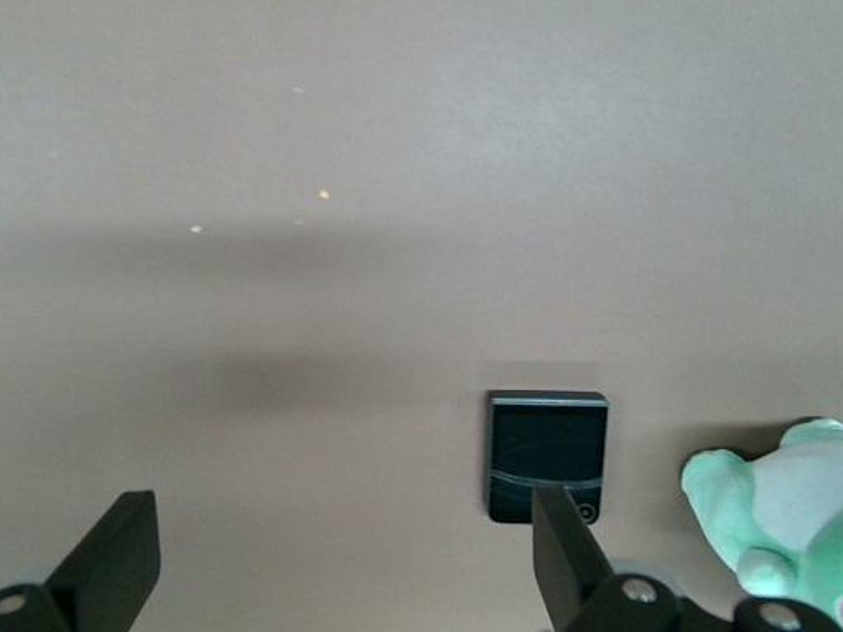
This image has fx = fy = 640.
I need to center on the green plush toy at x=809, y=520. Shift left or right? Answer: right
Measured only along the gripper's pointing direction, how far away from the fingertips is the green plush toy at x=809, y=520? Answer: 12.8 centimetres
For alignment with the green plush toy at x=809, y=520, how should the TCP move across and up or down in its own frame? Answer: right: 21.4 centimetres, down: 7.7 centimetres
